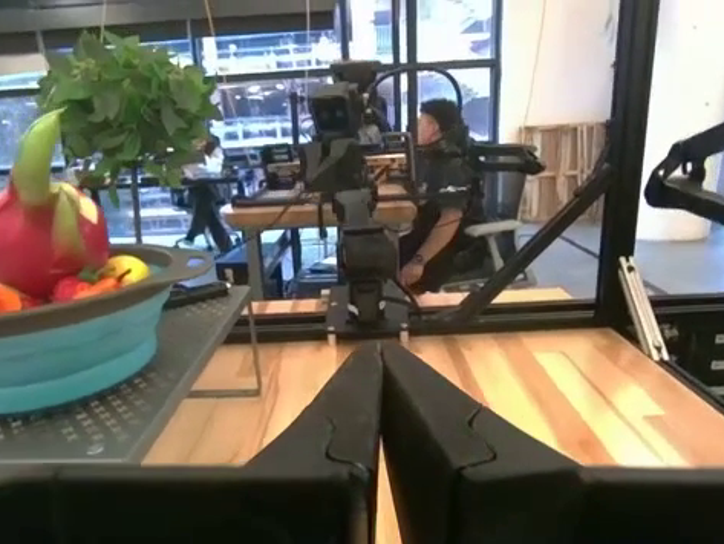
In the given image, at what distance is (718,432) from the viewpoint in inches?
19.37

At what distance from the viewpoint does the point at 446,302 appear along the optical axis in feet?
2.80

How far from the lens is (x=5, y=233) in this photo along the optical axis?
0.30 metres

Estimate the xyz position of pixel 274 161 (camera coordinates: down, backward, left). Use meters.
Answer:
(-0.135, -0.605, 0.107)

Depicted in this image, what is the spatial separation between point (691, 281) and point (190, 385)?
3.67 meters

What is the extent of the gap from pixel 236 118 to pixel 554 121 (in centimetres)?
271.9

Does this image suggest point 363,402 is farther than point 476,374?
No

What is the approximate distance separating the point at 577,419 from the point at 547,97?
4.34m

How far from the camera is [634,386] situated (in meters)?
0.58

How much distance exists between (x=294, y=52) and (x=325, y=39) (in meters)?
0.28

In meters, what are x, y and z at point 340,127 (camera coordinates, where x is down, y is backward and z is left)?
(-0.166, -0.573, 0.025)

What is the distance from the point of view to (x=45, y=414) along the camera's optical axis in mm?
313

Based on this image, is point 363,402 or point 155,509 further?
point 363,402

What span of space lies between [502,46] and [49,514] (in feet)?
15.59

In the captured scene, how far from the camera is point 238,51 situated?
4.10 metres

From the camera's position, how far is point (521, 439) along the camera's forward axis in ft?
0.21

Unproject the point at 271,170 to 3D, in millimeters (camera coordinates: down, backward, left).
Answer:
(-125, -609, 112)

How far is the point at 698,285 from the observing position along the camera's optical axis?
3.17 metres

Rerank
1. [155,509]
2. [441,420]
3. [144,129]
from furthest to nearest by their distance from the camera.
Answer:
[144,129]
[441,420]
[155,509]

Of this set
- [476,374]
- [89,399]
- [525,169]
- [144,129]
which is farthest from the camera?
[525,169]

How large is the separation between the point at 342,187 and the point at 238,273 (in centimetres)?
208.9

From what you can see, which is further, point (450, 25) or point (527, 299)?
point (450, 25)

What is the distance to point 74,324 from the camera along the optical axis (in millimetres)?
279
